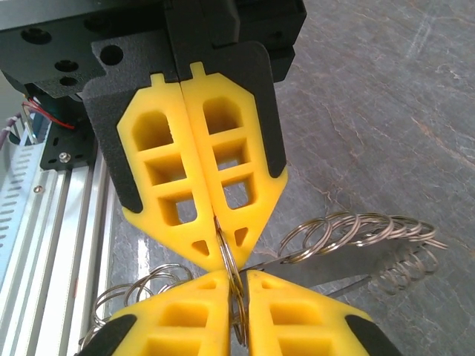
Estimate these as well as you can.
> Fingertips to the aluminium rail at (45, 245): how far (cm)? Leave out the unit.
31.5
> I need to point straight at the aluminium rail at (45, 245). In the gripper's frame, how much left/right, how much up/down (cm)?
21.7 left, 13.6 down
